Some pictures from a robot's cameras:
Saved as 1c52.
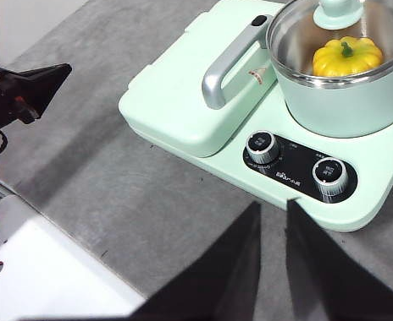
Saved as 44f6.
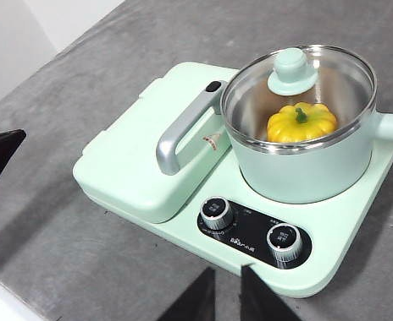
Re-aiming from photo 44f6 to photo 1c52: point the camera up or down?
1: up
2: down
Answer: 2
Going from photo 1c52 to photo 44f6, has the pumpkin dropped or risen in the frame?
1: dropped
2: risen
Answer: 1
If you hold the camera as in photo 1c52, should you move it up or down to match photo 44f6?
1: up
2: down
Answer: 1
